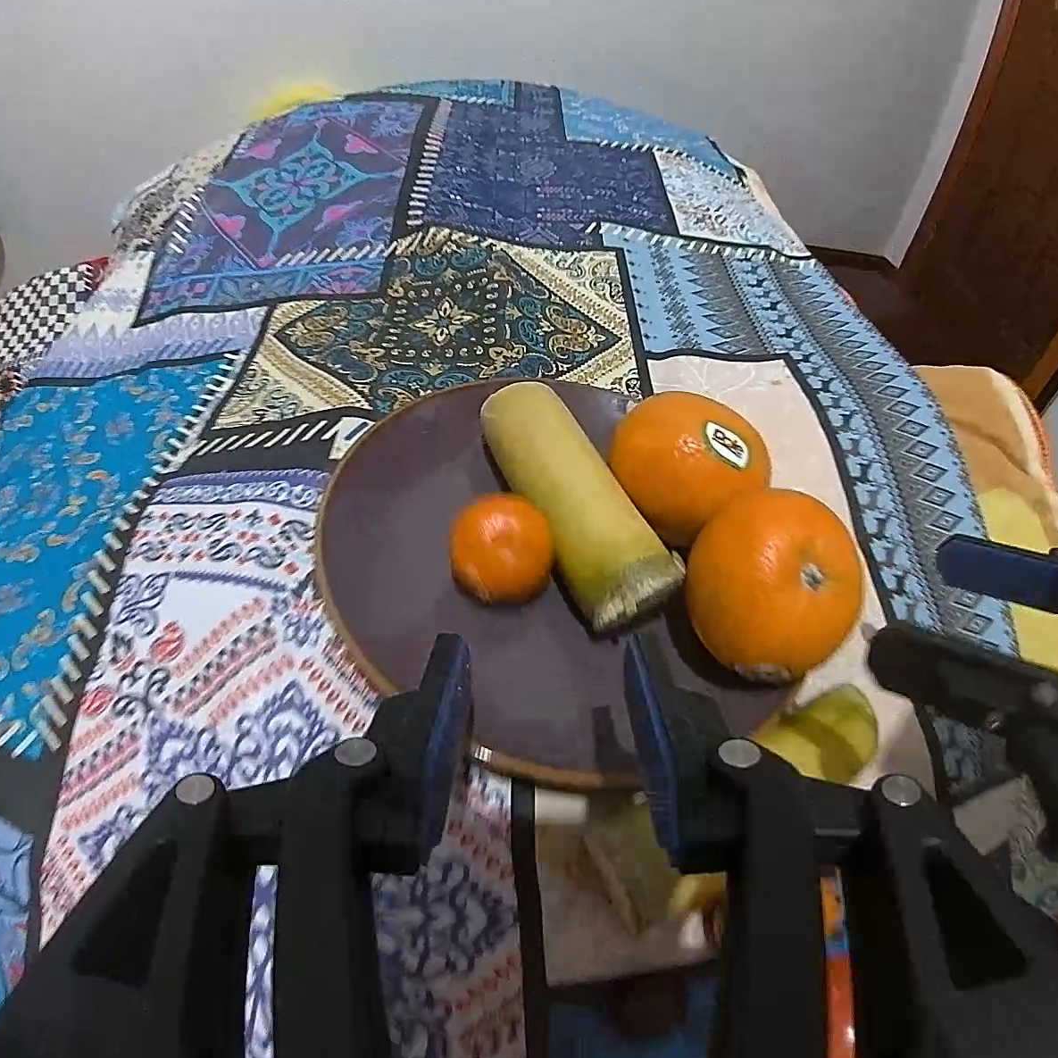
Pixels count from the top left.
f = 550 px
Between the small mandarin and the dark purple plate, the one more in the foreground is the small mandarin.
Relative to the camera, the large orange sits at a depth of 0.153 meters.
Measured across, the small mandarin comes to 0.035 meters.
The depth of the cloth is 0.345 meters.
